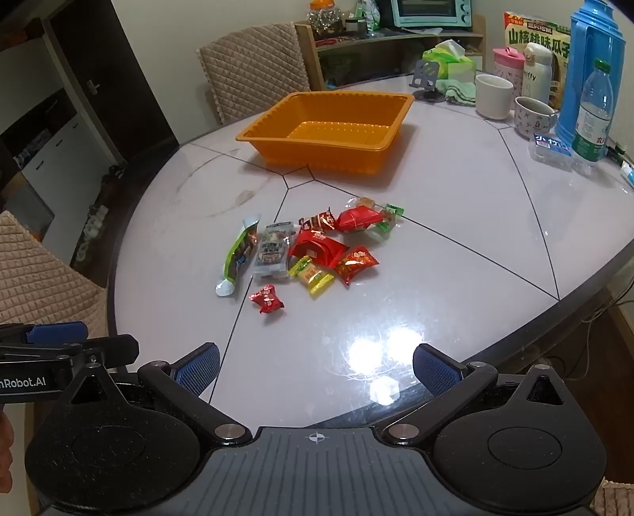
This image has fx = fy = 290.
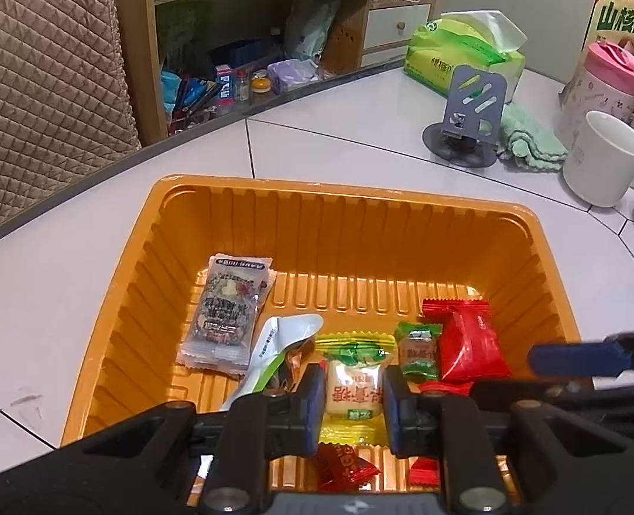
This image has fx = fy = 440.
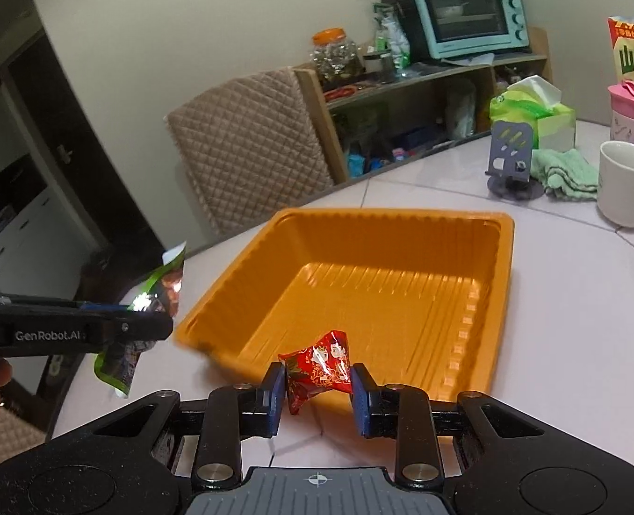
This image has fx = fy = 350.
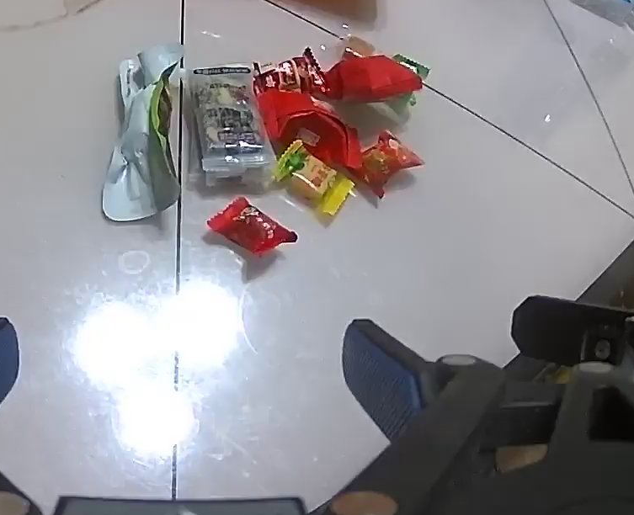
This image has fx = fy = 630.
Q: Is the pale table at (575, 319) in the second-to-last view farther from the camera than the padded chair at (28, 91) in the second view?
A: No.
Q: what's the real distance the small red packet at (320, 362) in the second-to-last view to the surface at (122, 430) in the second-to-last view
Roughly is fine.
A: 8 cm.
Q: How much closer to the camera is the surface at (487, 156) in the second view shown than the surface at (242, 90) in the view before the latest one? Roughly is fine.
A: 52 cm.
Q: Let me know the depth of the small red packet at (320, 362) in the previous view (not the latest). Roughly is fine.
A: 14 cm.
